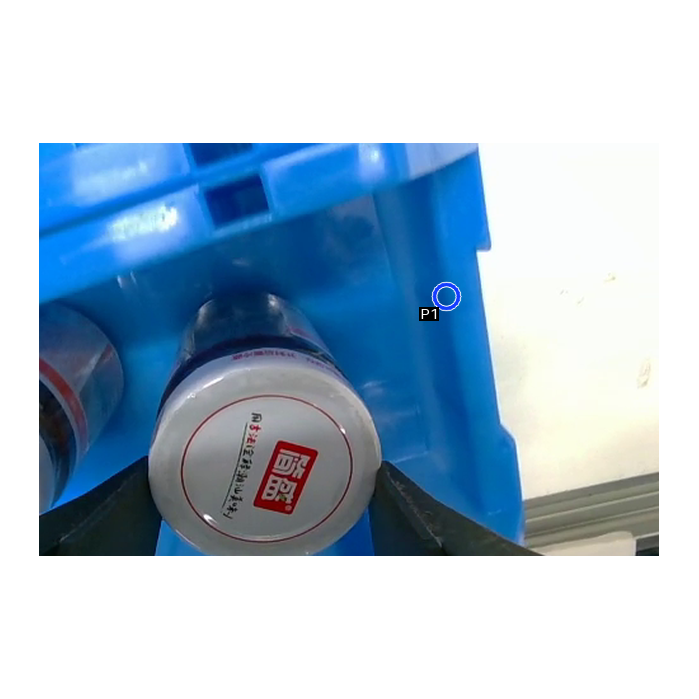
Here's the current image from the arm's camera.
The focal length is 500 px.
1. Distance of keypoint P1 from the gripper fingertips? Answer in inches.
Roughly 3.1in.
